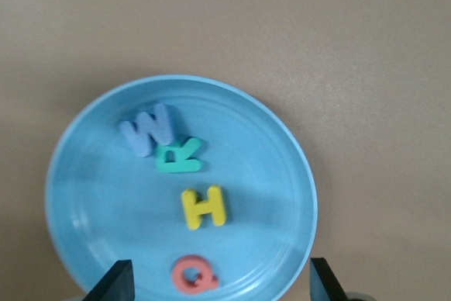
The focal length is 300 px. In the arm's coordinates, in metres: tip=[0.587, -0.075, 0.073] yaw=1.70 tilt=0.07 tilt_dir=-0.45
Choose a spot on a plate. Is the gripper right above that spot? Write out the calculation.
Plate: pixel (101, 205)
Where the gripper would land: (231, 211)
Offset right in the image ~ -0.103 m
Offset up in the image ~ 0.006 m
Image right, in the arm's axes = (cos(yaw), sin(yaw)) = (cos(1.70), sin(1.70)) = (-0.129, 0.992)
Image up, in the arm's axes = (-sin(yaw), cos(yaw)) = (-0.992, -0.129)
Move = offset right * image right + offset up * image up = -0.103 * (-0.129, 0.992) + 0.006 * (-0.992, -0.129) = (0.007, -0.103) m
Target = tip + move = (0.587, -0.075) + (0.007, -0.103) = (0.594, -0.178) m
Distance to move = sqrt(0.007**2 + (-0.103)**2) = 0.103 m
Lined up (within 0.02 m)? 0.103 >= 0.02, so no
